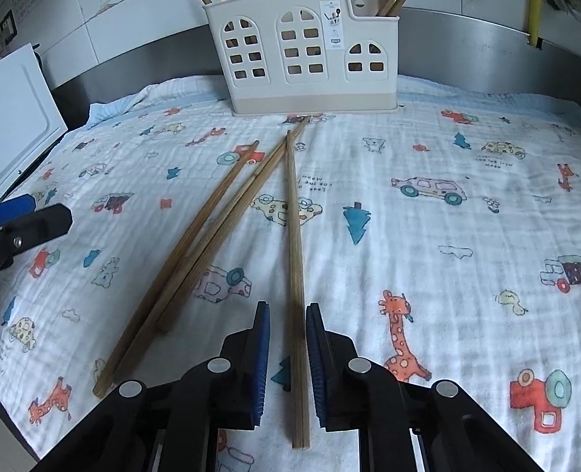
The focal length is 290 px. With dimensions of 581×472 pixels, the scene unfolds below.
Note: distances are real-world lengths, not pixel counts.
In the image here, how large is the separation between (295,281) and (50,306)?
0.192 m

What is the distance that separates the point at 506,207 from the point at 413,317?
12.1cm

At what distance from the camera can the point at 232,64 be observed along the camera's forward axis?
27.1cm

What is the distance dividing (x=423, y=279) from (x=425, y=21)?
1.188 feet

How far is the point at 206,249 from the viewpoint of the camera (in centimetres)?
17.8

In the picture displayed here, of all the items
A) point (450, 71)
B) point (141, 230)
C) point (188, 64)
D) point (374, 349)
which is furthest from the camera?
point (188, 64)

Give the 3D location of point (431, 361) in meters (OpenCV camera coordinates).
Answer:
(0.066, 0.058, 0.113)

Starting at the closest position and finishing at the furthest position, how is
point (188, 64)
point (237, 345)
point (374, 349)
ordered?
1. point (237, 345)
2. point (374, 349)
3. point (188, 64)

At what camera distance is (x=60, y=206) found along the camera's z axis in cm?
12.4

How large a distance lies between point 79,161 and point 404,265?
0.441m

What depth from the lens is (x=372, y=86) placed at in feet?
0.864

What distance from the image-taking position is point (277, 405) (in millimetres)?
110

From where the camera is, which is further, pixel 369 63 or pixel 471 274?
pixel 369 63

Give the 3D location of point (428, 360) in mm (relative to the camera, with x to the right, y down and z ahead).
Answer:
(64, 57, 114)

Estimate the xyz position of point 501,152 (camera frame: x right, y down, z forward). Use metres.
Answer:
(0.199, -0.079, 0.211)

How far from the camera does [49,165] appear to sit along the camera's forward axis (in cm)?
37.2

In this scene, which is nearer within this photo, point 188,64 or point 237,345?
point 237,345

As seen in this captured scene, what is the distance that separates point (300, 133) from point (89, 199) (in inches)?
9.14

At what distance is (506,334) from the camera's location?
112 millimetres

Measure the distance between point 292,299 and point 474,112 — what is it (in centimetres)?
30.9

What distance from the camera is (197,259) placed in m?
0.173

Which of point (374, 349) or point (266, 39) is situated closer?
point (374, 349)

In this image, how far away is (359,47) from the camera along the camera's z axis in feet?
0.761
